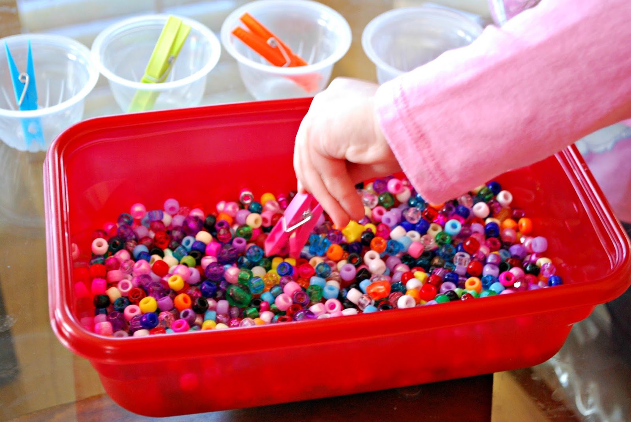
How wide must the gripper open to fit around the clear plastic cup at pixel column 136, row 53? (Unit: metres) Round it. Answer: 0.08 metres
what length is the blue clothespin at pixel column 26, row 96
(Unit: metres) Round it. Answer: 0.07 metres
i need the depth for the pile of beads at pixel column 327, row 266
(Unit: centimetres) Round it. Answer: 66 centimetres
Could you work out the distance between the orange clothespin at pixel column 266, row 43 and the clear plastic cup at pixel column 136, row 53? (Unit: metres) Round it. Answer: 0.09 metres
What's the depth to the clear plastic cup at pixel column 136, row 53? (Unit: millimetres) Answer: 730 millimetres
